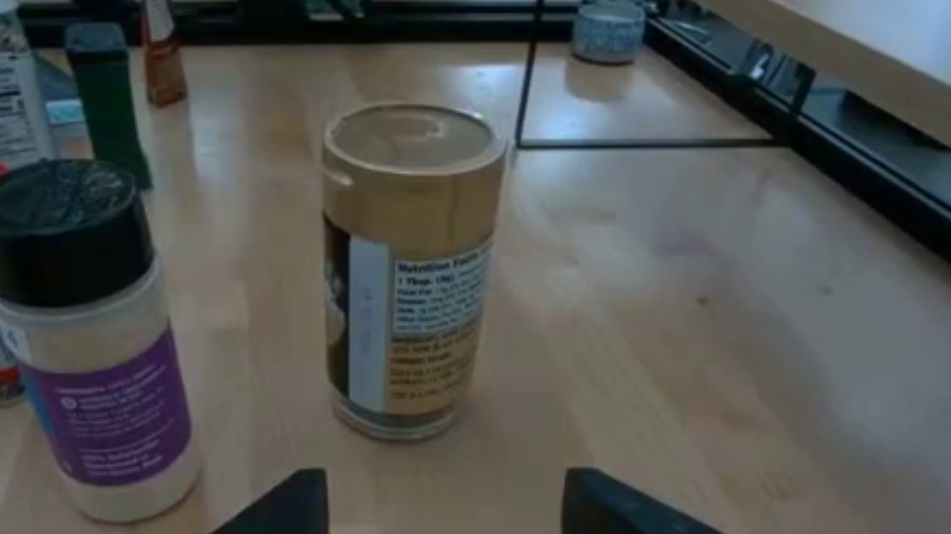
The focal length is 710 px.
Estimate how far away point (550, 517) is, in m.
0.251
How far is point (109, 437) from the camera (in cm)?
20.9
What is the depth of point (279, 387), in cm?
29.8
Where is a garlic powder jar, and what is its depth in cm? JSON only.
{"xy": [96, 337], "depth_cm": 18.6}
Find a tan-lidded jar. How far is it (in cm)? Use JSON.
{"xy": [409, 270], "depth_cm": 22.4}
